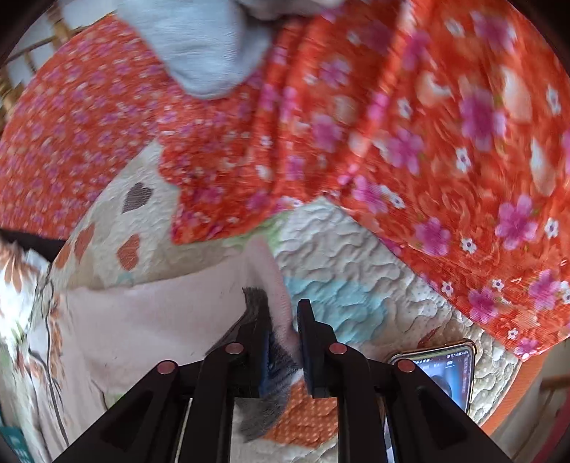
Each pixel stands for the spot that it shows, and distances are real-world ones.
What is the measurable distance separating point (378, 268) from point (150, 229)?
0.312 meters

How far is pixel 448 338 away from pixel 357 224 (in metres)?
0.142

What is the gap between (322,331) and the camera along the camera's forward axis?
0.090m

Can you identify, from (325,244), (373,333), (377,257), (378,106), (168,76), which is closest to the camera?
(378,106)

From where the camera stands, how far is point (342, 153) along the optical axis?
17.2 cm

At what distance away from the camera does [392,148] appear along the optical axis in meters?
0.145

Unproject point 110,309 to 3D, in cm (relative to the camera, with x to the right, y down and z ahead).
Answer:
(-24.5, 10.4, 22.7)

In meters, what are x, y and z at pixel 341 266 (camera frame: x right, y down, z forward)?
(0.052, 0.032, 0.198)

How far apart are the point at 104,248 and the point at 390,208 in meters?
0.423

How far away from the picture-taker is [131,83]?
0.993 feet

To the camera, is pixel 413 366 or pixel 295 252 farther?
pixel 295 252

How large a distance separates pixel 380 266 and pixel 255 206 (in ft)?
0.478

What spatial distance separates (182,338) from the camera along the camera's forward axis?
0.647 ft

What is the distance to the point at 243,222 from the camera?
9.87 inches

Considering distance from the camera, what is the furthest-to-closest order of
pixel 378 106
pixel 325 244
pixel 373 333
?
1. pixel 325 244
2. pixel 373 333
3. pixel 378 106

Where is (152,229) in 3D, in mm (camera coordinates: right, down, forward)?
(-198, -5, 294)

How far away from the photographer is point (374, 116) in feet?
0.467

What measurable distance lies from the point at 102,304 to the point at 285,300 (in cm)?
29.6

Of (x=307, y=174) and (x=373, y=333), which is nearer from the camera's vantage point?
(x=373, y=333)

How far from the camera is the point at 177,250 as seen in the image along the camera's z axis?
0.870ft

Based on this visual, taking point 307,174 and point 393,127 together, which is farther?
point 307,174

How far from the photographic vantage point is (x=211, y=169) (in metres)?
0.279

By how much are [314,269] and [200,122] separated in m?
0.299
